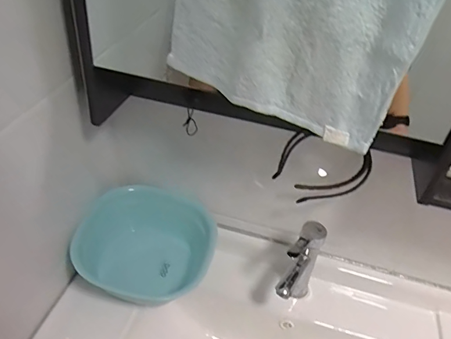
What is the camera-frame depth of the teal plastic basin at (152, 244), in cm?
76.3
